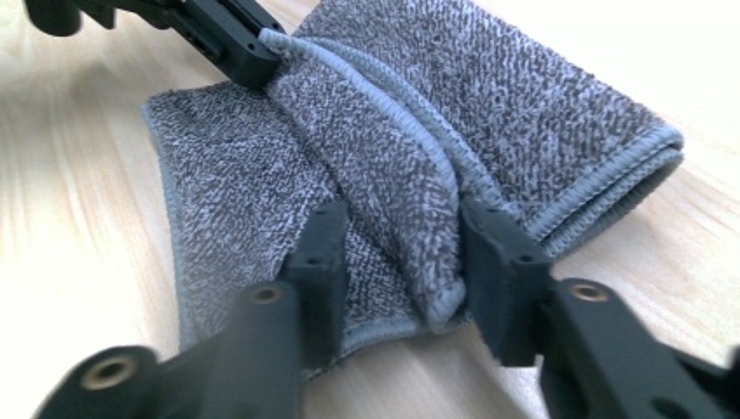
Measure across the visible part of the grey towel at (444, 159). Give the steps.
Real span ≈ 14.2 cm
Edge pixels: (168, 205), (664, 123)
Span in the image = √((664 - 168)² + (205 - 123)²) = 503 px
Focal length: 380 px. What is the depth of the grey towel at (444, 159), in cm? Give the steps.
Depth = focal length · real span / span in the image = 380 · 14.2 / 503 = 10.7 cm
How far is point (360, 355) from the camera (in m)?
0.11
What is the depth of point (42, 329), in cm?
13.5
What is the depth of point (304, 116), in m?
0.14
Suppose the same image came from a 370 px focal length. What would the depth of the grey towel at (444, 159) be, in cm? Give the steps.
Depth = focal length · real span / span in the image = 370 · 14.2 / 503 = 10.4 cm
